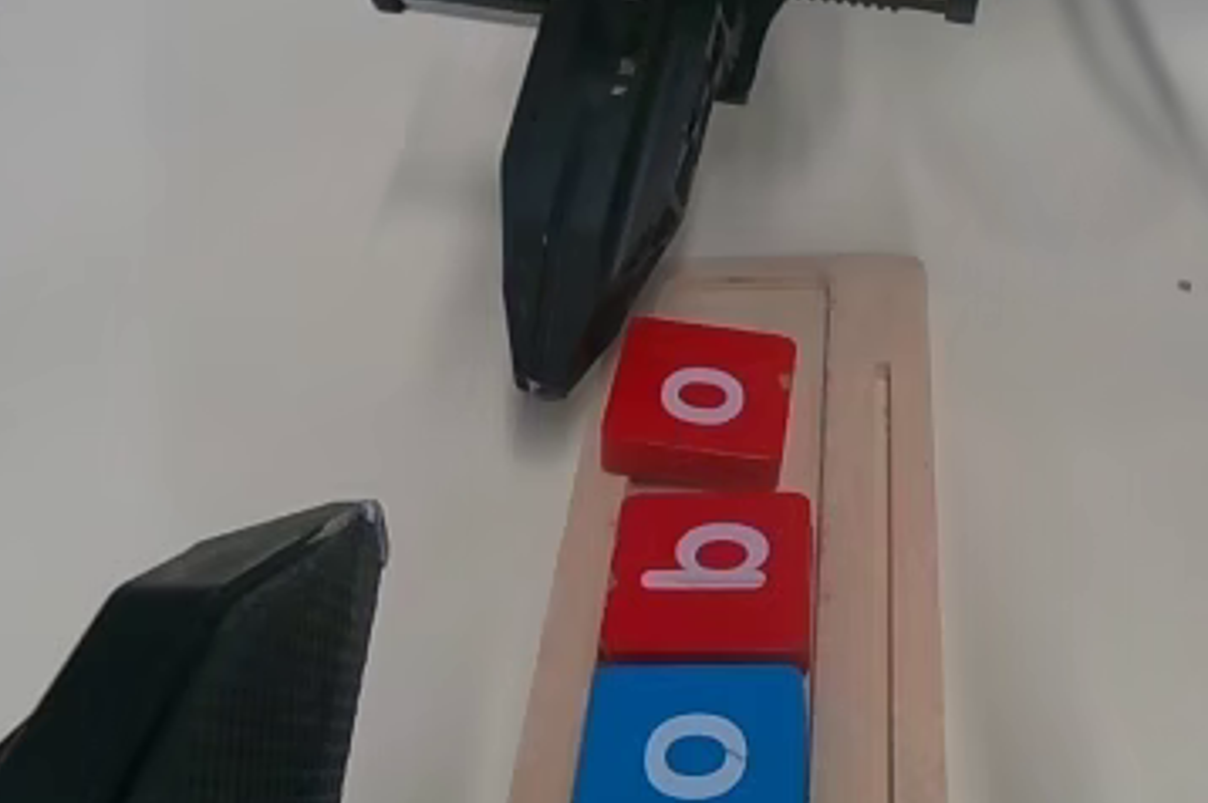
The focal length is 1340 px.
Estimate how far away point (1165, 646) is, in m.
0.198
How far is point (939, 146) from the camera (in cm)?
29.1
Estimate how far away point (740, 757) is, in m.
0.180
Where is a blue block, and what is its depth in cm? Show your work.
Pixel: (696, 754)
Endpoints: (577, 766), (803, 775)
Span in the image = √((803 − 577)² + (775 − 766)²) = 226 px
Real span ≈ 3.1 cm
Depth = focal length × real span ÷ span in the image = 1340 × 3.1 ÷ 226 = 18.4 cm
